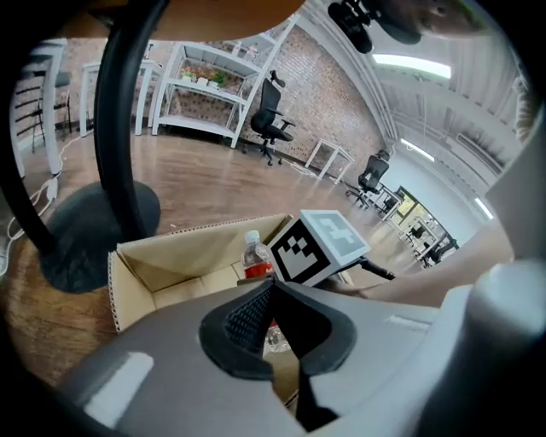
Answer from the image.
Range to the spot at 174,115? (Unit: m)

1.24 m

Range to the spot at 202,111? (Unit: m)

1.45 m

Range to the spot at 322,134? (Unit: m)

2.57 m

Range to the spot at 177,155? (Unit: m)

0.81 m

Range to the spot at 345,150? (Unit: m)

3.20 m

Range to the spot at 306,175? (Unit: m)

2.17 m

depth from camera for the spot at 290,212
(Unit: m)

0.89 m

